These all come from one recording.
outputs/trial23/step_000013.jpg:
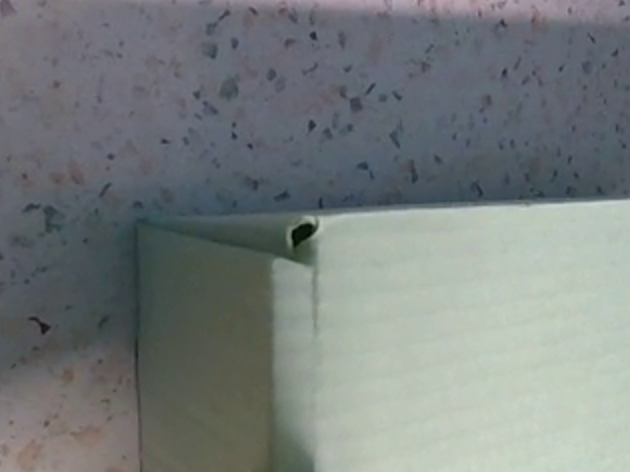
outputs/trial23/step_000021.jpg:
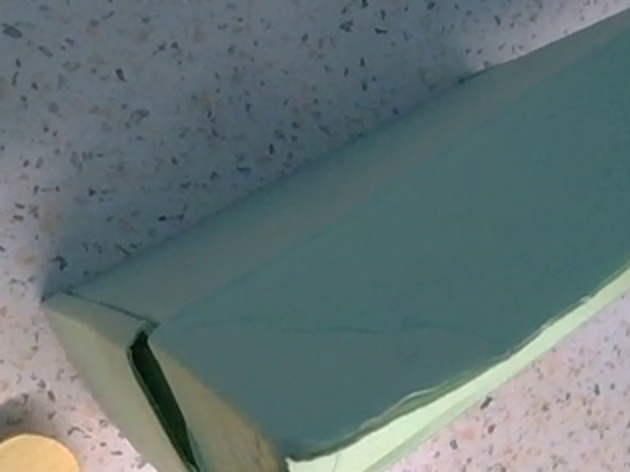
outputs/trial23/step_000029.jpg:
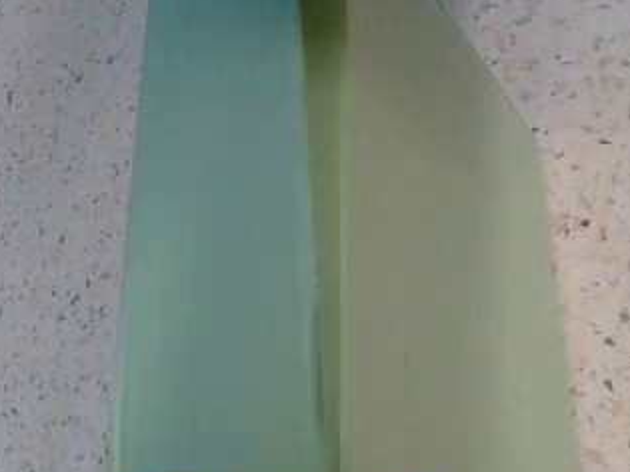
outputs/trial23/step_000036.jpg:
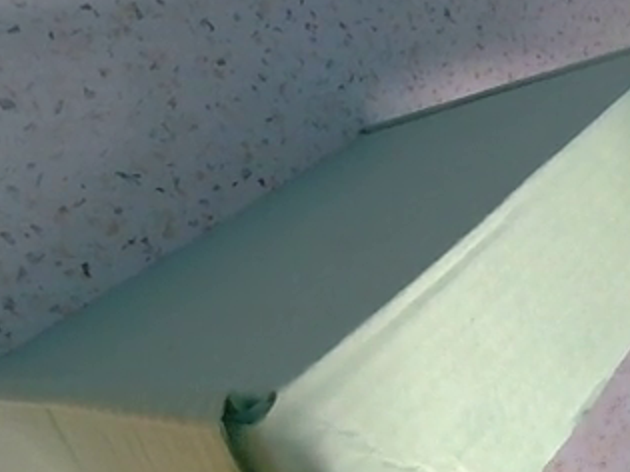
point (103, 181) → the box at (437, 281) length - 4.2in
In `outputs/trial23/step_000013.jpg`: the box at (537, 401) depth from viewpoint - 4.6in
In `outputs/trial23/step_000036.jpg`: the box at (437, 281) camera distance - 4.3in
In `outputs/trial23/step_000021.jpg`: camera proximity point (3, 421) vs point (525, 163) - Point (525, 163)
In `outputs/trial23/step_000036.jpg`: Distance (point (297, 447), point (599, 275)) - 2.9in
